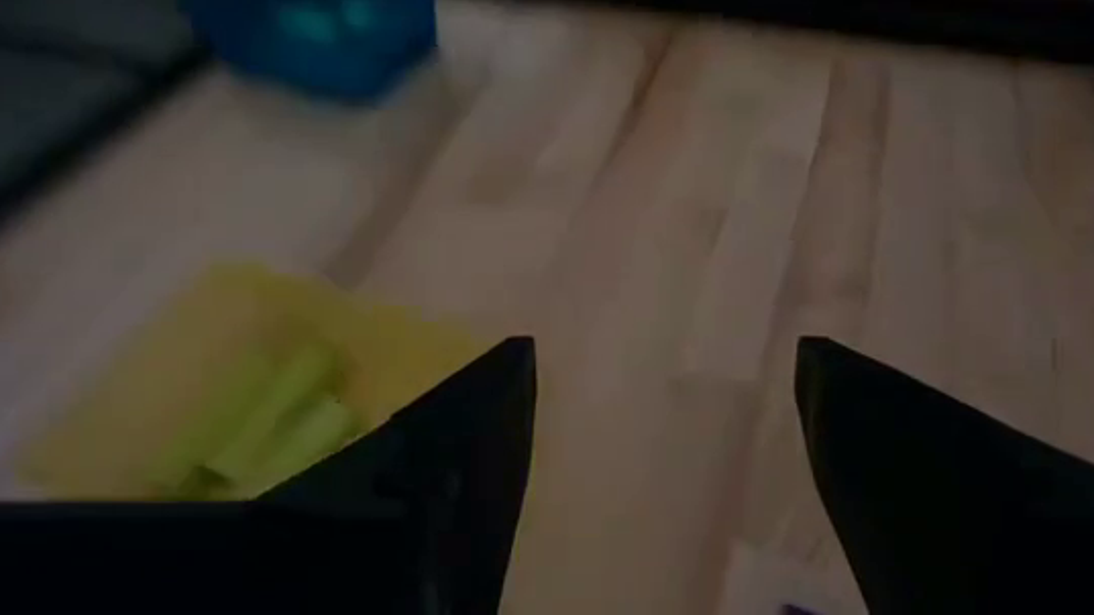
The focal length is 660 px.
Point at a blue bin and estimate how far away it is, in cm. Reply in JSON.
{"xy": [308, 13], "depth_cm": 61.6}
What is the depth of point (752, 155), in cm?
46.4
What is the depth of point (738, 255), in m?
0.403
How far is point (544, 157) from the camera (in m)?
0.475
